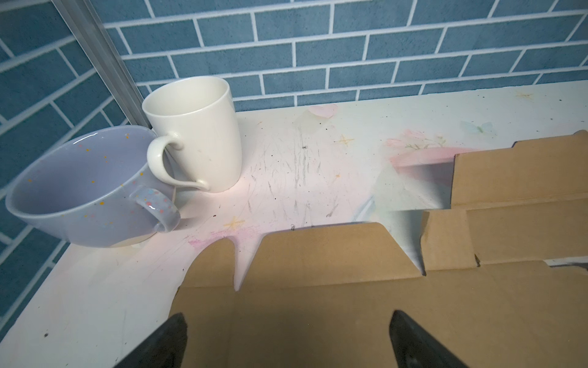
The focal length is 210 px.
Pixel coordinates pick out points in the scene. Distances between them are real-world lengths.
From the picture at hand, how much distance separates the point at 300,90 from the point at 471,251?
0.360m

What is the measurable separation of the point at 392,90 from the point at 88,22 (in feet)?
1.705

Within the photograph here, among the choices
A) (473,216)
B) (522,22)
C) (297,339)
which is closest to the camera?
(297,339)

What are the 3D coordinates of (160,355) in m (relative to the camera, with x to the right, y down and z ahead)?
(-0.044, 0.051, 0.073)

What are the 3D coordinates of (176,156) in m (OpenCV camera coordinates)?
(-0.108, -0.041, 0.203)

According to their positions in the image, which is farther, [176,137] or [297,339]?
[176,137]

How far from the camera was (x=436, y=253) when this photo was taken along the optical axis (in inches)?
7.26

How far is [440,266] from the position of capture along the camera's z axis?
0.594ft

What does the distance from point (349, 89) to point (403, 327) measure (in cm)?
42.0

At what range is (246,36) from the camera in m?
0.346

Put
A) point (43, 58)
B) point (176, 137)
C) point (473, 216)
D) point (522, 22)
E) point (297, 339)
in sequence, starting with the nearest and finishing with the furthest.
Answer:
point (297, 339)
point (176, 137)
point (473, 216)
point (43, 58)
point (522, 22)

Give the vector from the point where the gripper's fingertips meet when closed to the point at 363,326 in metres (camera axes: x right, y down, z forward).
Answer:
(0.060, 0.038, 0.062)

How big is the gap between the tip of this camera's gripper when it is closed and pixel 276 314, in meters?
0.080

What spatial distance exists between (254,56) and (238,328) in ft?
1.281

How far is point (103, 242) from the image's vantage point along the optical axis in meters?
0.181

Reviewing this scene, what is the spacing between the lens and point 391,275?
17.9 centimetres

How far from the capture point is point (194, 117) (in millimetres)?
177

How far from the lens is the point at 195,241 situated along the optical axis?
21.8cm

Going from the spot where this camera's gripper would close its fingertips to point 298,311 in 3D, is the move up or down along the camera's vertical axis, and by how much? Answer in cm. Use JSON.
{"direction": "down", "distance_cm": 3.2}

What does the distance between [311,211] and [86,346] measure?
22.1cm

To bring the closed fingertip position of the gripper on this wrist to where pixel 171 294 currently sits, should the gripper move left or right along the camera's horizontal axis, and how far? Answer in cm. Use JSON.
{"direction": "left", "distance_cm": 10.1}

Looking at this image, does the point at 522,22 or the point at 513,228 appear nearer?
the point at 513,228

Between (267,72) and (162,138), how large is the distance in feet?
0.927

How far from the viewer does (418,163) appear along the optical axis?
265 millimetres

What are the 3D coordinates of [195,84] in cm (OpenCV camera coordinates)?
(-10.0, -11.9, 22.7)

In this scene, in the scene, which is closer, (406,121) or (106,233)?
(106,233)

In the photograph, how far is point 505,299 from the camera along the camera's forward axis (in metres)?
0.161
